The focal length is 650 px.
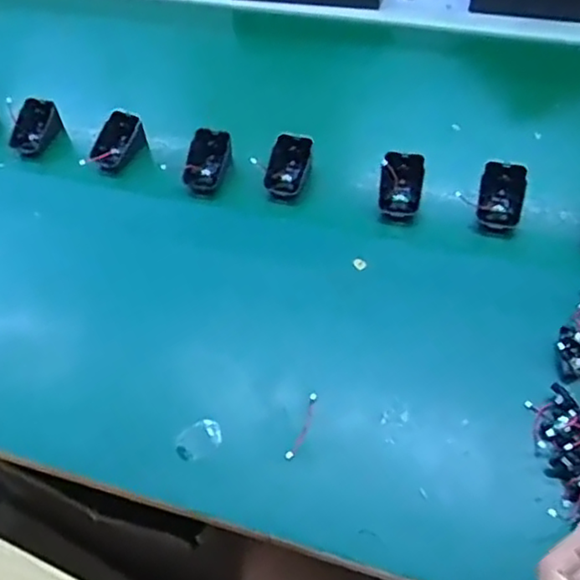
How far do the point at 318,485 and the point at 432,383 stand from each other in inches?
5.18

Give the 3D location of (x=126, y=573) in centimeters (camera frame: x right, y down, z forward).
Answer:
(-19.9, 34.4, 82.6)

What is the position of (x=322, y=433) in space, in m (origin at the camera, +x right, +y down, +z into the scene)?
(0.027, 0.115, 0.532)

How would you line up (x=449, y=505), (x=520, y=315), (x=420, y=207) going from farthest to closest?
(x=420, y=207), (x=520, y=315), (x=449, y=505)

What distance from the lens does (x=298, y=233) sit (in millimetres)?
685

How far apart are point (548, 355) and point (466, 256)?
0.430 ft

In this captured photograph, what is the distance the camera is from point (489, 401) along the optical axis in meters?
0.544

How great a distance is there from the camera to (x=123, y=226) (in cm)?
72.1

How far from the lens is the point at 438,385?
0.561 metres

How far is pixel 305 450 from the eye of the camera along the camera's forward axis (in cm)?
52.5

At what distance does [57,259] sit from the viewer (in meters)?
0.706

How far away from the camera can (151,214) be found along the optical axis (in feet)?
2.372

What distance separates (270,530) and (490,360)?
23.4cm

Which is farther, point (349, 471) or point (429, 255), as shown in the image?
point (429, 255)

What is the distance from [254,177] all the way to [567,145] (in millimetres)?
614

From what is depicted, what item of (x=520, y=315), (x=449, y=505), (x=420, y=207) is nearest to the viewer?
(x=449, y=505)

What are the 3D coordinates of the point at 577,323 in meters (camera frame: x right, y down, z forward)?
(0.243, 0.028, 0.546)

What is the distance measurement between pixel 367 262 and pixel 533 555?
11.43 inches

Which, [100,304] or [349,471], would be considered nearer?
[349,471]

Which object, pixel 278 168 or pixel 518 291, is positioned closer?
pixel 518 291

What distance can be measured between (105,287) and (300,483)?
1.030 ft

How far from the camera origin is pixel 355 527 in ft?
1.615

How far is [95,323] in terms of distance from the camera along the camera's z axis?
68.4 centimetres
